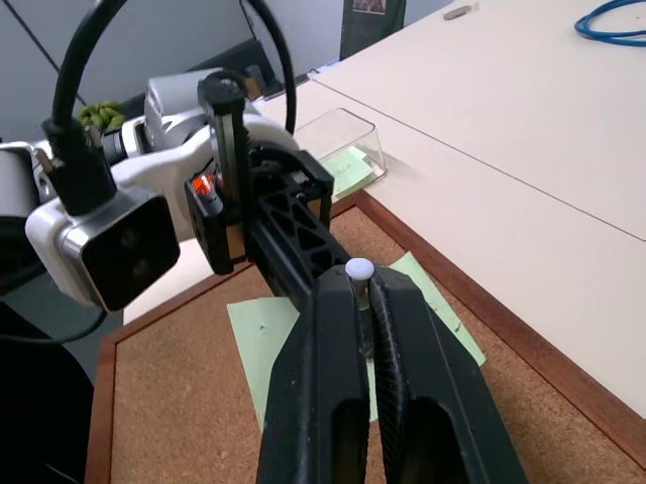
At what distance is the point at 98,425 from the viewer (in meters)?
0.29

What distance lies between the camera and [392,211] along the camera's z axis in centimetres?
37.5

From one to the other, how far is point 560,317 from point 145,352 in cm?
31.0

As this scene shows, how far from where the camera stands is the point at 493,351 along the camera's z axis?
0.23m

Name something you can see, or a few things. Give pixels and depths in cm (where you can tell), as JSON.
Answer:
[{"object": "white pushpin", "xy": [360, 268], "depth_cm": 9.5}, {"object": "clear box", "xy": [342, 148]}]

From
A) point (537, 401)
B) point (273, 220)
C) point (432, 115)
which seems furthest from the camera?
point (432, 115)

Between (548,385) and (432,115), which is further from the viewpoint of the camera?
(432,115)

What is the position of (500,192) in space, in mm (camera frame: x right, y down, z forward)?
(161, -44, 346)

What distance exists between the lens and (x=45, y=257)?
5.37 inches

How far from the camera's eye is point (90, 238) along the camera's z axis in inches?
5.10

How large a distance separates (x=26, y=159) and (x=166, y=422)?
20.1 centimetres

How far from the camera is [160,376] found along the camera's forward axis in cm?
30.2

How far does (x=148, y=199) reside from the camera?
14.6 centimetres

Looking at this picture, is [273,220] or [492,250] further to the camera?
[492,250]

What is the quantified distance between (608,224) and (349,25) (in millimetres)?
1115

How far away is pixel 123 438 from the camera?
273 millimetres

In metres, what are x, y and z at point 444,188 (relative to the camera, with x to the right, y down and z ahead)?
(0.122, -0.052, 0.376)

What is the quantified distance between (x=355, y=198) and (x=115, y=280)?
0.27 m
